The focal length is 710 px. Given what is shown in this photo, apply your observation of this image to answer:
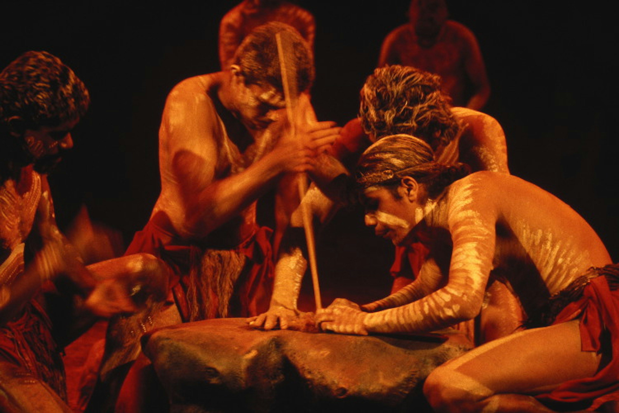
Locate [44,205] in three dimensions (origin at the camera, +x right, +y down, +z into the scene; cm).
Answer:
(-111, -1, 299)

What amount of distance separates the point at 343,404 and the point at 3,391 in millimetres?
1174

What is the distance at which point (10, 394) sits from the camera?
8.04 ft

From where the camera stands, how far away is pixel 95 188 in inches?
230

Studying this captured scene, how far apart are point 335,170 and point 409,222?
25.1 inches

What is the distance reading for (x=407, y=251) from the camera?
13.0 feet

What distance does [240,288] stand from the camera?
3.68 metres

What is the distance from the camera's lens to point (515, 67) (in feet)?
20.3

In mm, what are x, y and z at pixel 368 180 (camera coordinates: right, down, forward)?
(238, -105, 2863)

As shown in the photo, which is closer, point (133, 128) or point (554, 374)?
point (554, 374)

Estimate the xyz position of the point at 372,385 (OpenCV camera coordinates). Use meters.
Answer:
(0.22, 0.62, 2.49)

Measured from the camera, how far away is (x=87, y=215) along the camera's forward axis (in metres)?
3.45

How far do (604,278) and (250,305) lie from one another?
5.84 feet

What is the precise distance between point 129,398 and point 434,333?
1.33m

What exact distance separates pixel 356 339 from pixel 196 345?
0.58m

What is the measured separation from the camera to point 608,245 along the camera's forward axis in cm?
599

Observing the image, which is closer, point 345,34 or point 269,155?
point 269,155

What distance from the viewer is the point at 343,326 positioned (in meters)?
2.67

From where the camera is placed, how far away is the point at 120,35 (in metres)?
5.60

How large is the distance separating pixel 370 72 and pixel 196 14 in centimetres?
156

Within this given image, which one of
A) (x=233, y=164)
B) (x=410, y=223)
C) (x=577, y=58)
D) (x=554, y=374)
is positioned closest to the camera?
(x=554, y=374)

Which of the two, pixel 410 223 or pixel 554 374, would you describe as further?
pixel 410 223

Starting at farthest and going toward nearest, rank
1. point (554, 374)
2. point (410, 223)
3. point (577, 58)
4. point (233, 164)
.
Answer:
point (577, 58) → point (233, 164) → point (410, 223) → point (554, 374)
